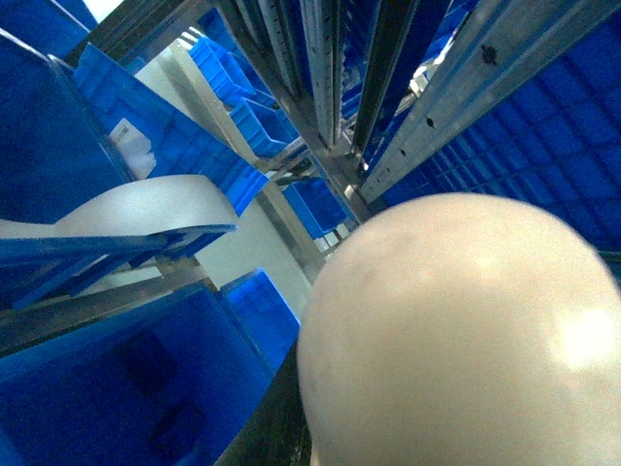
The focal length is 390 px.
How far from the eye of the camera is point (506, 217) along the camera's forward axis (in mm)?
77

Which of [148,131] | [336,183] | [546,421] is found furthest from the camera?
[336,183]

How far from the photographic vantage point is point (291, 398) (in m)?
0.082

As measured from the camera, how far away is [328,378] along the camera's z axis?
2.95 inches

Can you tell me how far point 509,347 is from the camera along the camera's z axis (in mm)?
63

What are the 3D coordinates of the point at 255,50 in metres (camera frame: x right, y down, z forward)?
(-0.162, -0.496, 1.007)

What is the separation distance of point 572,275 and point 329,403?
0.165 feet

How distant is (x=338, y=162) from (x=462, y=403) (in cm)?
93.0

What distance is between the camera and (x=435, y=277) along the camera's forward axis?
0.071m

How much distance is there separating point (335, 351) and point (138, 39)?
3.022ft

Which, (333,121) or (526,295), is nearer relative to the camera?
(526,295)

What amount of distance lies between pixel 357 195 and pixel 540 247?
87.8 centimetres

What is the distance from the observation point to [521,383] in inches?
2.42

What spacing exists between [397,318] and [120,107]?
2.290 ft

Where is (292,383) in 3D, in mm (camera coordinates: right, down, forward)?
(-6, 31, 86)

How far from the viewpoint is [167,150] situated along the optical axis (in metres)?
0.662

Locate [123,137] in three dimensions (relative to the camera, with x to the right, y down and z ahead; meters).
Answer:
(-0.322, -0.173, 0.643)

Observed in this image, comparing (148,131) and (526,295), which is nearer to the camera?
(526,295)

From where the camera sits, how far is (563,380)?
2.40 inches

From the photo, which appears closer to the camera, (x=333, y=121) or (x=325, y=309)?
(x=325, y=309)

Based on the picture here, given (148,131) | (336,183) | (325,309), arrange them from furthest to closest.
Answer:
1. (336,183)
2. (148,131)
3. (325,309)

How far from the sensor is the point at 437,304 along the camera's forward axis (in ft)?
0.223

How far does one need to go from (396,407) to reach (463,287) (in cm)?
2.4
